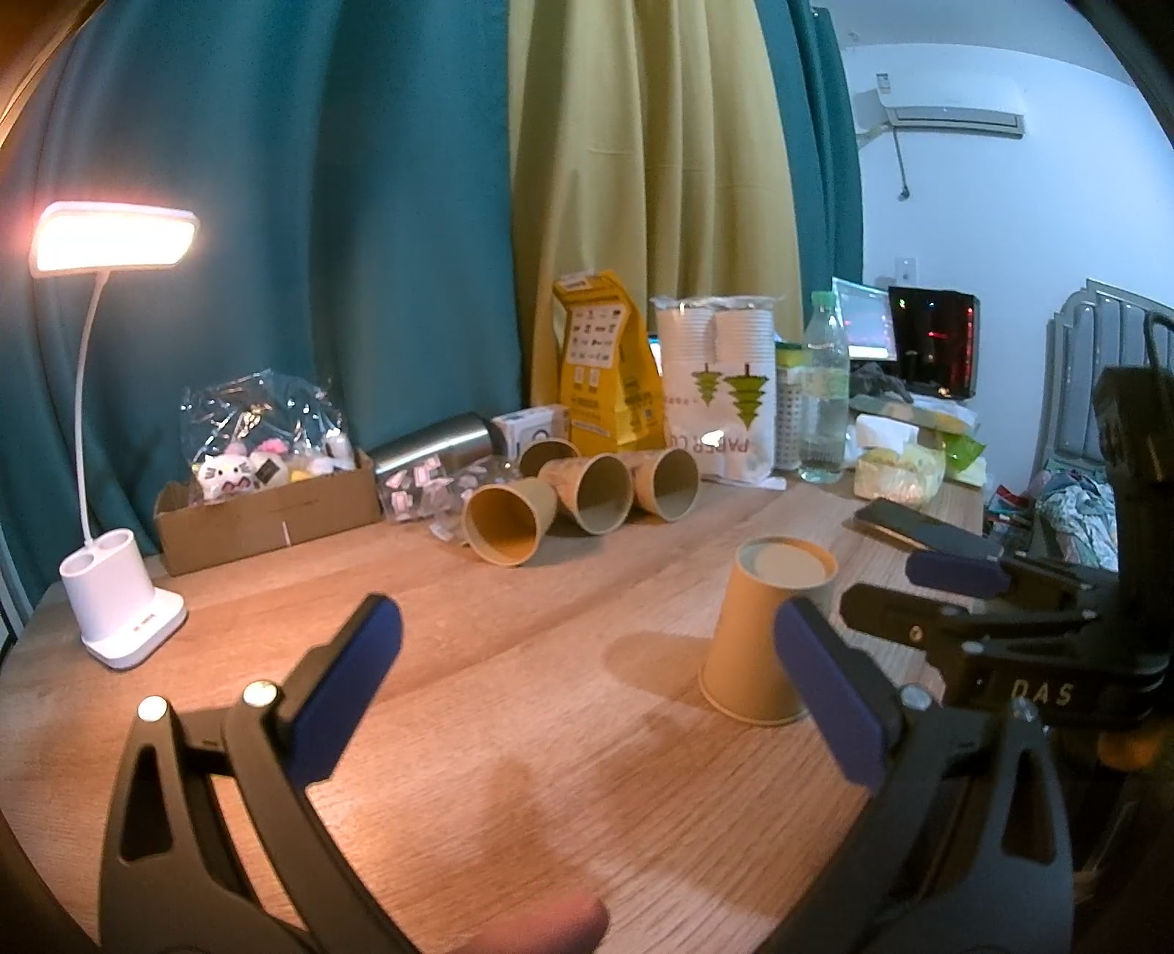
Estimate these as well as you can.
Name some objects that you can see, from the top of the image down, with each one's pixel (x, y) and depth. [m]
- paper cup pack: [719, 370]; 0.494 m
- clear plastic bottle: [825, 374]; 0.468 m
- paper cup pack: [611, 389]; 0.554 m
- cardboard box: [517, 429]; 0.587 m
- silver metal tumbler: [458, 441]; 0.521 m
- brown paper cup: [538, 453]; 0.500 m
- white plush toy: [318, 465]; 0.427 m
- white plush toy: [271, 470]; 0.373 m
- white plush toy: [219, 477]; 0.319 m
- brown paper cup: [666, 482]; 0.470 m
- brown paper cup: [597, 492]; 0.462 m
- cardboard box: [330, 522]; 0.419 m
- brown paper cup: [505, 524]; 0.400 m
- brown paper cup: [742, 675]; 0.199 m

